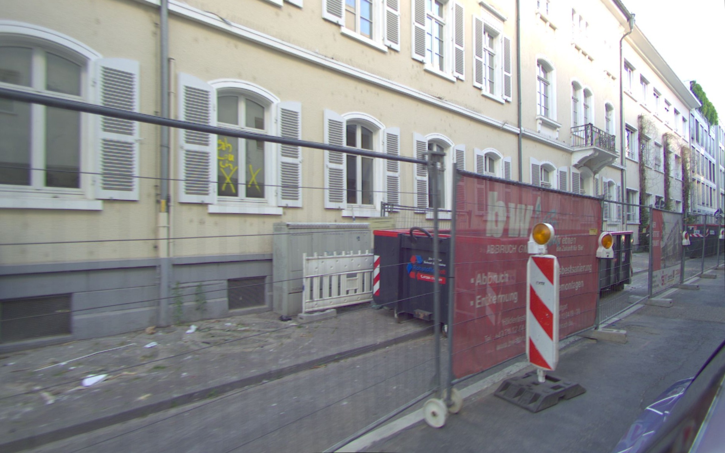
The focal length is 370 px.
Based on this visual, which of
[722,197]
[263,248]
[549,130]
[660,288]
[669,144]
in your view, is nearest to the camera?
[263,248]

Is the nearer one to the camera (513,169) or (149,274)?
(149,274)

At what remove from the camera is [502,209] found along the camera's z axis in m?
3.64

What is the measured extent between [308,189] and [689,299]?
28.0 feet

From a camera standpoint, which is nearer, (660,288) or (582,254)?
(582,254)

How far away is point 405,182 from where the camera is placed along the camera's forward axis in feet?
31.2

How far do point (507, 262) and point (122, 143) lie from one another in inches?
214

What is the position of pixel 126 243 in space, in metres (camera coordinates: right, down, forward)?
(-3.42, 0.31, 5.55)

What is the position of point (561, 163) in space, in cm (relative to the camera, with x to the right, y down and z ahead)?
(850, -235, 1564)

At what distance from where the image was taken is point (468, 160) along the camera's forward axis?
11.4 meters

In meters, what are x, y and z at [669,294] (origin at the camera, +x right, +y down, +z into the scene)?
(7.38, 1.64, 8.87)

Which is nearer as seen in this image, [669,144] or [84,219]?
[84,219]

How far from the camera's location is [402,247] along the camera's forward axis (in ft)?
20.5

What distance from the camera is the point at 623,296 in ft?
28.1

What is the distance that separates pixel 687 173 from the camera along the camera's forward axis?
112 feet

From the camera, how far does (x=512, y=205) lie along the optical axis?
3.76 metres

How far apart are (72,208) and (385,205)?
601 cm

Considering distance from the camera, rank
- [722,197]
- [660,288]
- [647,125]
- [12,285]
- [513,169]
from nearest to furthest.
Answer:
[12,285] → [660,288] → [513,169] → [647,125] → [722,197]

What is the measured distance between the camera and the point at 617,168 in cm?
2068

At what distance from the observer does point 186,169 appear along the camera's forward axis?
19.7 ft

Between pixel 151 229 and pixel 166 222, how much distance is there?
0.24 meters

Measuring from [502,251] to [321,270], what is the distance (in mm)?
3559

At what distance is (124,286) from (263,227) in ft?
7.73
